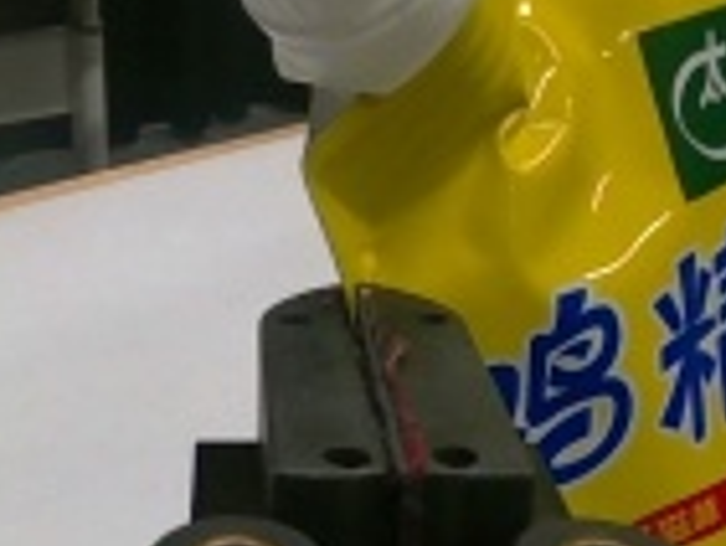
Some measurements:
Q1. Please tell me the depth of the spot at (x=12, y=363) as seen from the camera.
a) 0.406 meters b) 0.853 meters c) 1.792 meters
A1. a)

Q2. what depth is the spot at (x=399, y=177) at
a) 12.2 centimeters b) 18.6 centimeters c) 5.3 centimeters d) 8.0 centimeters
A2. a)

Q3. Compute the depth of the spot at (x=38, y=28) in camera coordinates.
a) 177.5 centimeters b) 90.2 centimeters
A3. a)

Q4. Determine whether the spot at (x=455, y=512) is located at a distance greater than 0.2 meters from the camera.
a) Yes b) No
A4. b)

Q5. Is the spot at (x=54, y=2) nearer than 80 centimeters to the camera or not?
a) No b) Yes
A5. a)

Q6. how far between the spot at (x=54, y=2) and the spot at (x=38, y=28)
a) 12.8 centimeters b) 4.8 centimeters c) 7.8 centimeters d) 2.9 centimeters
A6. b)

